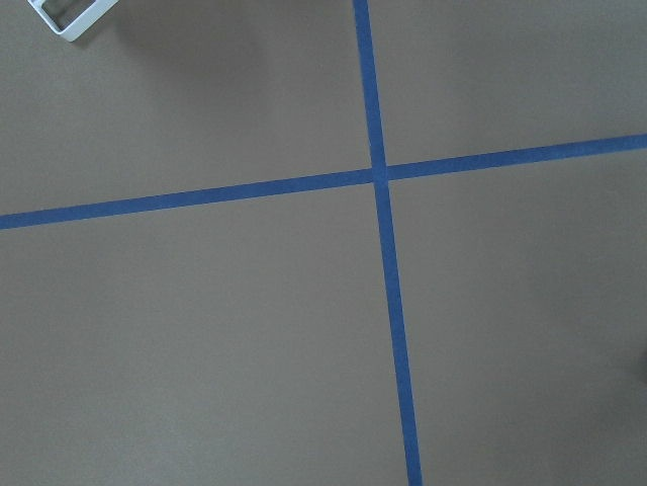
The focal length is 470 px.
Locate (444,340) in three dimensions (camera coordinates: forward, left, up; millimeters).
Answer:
(332, -85, -67)

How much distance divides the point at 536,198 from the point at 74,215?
32.5 centimetres

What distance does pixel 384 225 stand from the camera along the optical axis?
328 mm

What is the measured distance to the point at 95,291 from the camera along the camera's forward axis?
0.34 m

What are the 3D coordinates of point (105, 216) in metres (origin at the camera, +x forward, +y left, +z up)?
(0.336, 0.156, 0.021)

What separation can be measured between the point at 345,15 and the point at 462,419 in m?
0.29

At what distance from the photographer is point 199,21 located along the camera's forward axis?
12.74 inches

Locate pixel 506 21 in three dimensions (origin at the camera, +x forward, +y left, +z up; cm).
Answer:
(31.5, -12.3, 15.0)

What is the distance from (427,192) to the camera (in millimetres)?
325

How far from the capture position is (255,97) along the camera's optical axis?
32.6cm

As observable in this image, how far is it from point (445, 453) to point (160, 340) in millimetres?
221

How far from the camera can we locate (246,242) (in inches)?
13.11

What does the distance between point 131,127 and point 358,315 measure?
208mm

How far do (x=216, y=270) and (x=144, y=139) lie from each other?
0.347 feet

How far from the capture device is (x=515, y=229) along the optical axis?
1.064 ft

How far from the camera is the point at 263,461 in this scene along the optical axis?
344 mm

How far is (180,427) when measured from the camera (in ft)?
1.13

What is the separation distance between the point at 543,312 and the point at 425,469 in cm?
14.0
